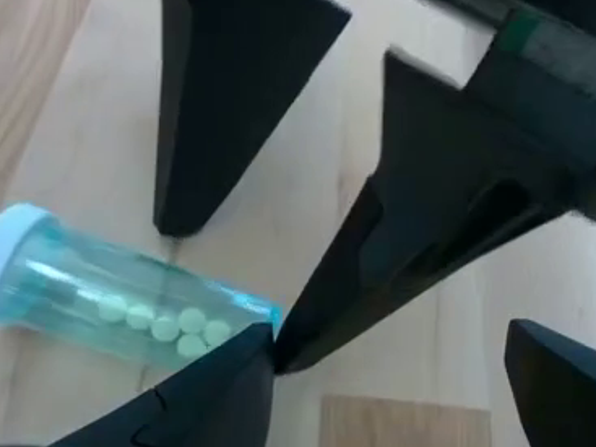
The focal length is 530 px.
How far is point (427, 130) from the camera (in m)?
0.082
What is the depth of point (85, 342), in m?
0.123
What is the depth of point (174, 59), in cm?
11.8
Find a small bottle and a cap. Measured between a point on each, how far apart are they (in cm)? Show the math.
Small bottle: at (54, 282), depth ≈ 11.8 cm
Cap: at (21, 216), depth ≈ 11.7 cm
Gap across the image ≈ 1.6 cm
Depth gap = 11.8 - 11.7 = 0.1 cm
Distance = sqrt(gap across the image^2 + depth gap^2) = sqrt(1.6^2 + 0.1^2) = 1.6 cm
